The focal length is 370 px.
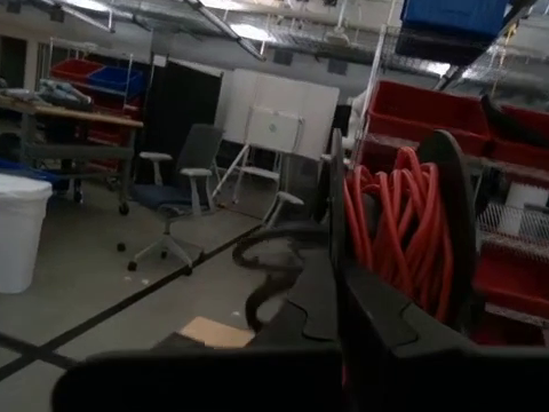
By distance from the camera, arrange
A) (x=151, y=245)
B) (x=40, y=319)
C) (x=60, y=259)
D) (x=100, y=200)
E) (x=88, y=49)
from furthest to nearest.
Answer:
1. (x=88, y=49)
2. (x=100, y=200)
3. (x=151, y=245)
4. (x=60, y=259)
5. (x=40, y=319)

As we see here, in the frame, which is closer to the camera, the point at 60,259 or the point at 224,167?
the point at 60,259

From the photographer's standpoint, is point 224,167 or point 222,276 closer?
point 222,276

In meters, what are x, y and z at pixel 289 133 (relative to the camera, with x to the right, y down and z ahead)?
(0.216, -0.967, 4.950)

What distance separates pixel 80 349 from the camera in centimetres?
180.6

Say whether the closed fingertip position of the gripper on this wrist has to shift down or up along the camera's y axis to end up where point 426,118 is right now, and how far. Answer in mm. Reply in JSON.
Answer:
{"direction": "up", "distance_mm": 470}

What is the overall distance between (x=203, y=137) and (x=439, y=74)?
3145 mm

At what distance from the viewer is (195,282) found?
2.776 meters

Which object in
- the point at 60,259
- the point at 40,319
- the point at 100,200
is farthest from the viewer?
the point at 100,200

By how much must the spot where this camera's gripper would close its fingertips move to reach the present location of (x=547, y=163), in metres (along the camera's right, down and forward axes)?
(1.190, -0.211, 1.421)

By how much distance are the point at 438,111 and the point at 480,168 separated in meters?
0.402

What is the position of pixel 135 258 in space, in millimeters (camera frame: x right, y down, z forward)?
(-1042, 394, 2892)

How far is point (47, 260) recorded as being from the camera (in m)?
2.659

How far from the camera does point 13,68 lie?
5192mm

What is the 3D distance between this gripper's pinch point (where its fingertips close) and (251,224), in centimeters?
452.5

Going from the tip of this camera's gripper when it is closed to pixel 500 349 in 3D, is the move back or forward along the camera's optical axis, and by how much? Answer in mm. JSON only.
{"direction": "back", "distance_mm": 74}

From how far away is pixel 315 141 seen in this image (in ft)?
16.045

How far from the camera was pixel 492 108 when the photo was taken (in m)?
1.673

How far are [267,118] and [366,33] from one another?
1.631 m

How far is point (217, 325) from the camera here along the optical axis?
2.421ft

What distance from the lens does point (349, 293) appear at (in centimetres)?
8.0

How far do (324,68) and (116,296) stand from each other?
158.62 inches

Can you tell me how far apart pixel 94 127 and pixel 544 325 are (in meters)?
3.810

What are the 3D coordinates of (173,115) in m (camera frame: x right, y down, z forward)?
(-1.159, -1.052, 4.409)

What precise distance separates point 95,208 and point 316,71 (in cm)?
326.6

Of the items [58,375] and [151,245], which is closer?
[58,375]

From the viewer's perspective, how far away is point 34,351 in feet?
5.692
